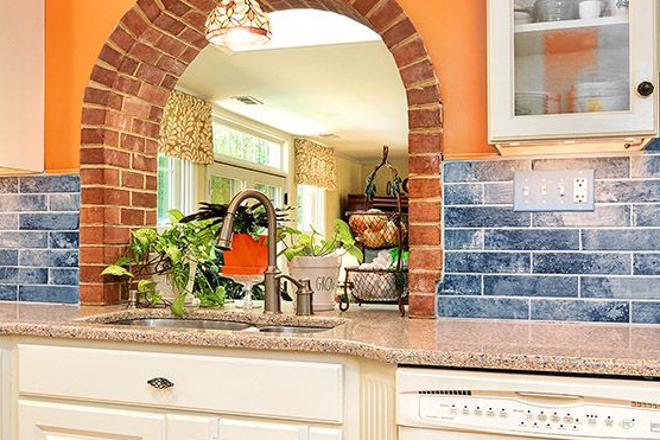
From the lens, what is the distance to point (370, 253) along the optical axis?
2789mm

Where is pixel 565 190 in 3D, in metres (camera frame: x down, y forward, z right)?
(-0.08, 2.31, 0.66)

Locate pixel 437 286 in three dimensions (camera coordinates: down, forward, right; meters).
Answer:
(0.20, 2.39, 0.31)

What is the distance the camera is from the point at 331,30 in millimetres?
4988

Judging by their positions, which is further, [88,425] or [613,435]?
[88,425]

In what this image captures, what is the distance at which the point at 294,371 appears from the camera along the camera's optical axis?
6.32ft

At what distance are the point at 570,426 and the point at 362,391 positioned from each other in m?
0.47

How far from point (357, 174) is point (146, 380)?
35.6 feet

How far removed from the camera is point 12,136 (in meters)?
2.62

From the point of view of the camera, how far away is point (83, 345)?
2098 millimetres

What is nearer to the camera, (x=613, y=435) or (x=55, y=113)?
(x=613, y=435)

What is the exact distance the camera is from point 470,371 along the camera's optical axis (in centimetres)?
178

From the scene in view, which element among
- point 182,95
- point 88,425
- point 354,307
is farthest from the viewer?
point 182,95

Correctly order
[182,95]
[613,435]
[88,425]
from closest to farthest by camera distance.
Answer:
[613,435] < [88,425] < [182,95]

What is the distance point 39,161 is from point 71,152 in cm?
12

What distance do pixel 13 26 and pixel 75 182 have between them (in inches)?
22.7

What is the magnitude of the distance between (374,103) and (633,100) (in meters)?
5.67

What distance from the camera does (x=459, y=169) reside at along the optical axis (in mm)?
2391

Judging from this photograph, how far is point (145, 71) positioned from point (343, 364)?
58.7 inches

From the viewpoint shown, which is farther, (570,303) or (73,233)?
(73,233)

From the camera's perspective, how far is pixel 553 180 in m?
2.32

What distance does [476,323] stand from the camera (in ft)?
7.46

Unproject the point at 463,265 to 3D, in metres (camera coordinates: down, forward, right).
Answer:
(0.13, 2.38, 0.39)
